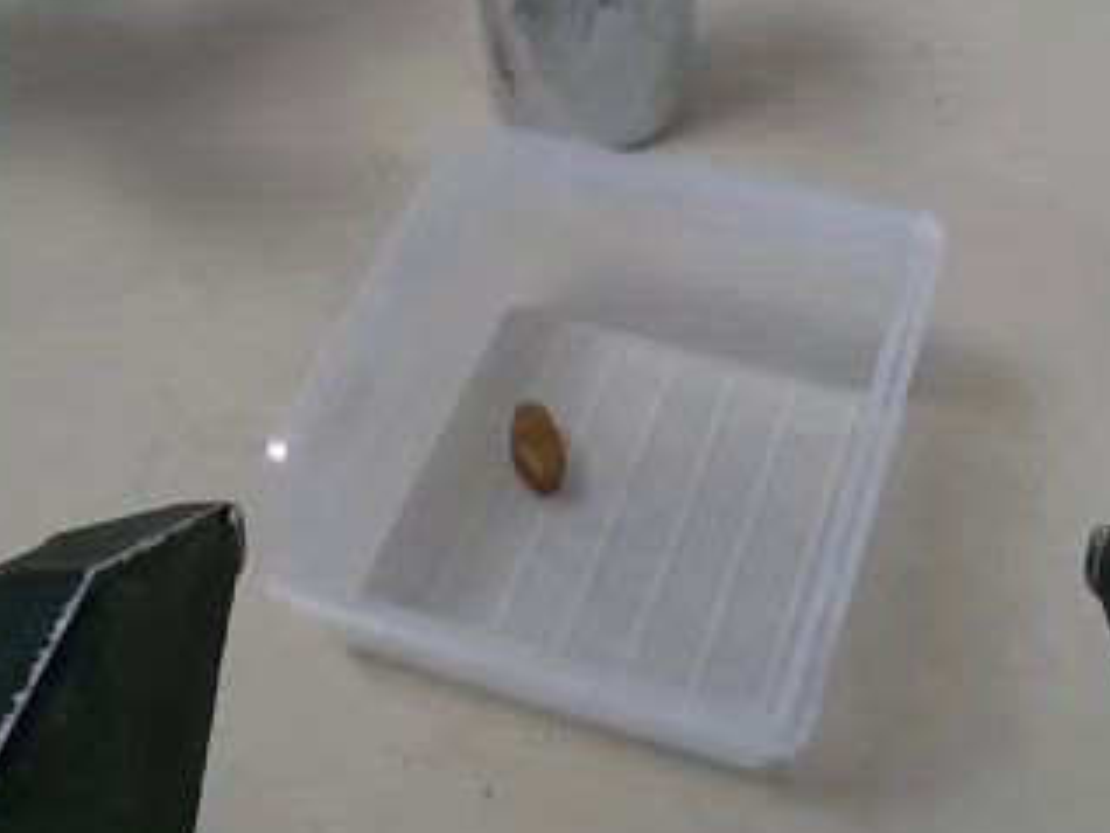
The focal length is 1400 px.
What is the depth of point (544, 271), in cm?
31.4
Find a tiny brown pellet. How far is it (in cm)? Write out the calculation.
Pixel: (540, 449)
Edges: (540, 404), (540, 495)
Size in the image = 495 - 404 = 91 px
Real size ~ 1.9 cm
Distance = focal length * real size / size in the image = 1400 * 1.9 / 91 = 29.2 cm
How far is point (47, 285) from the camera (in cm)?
32.2
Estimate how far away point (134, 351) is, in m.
0.31
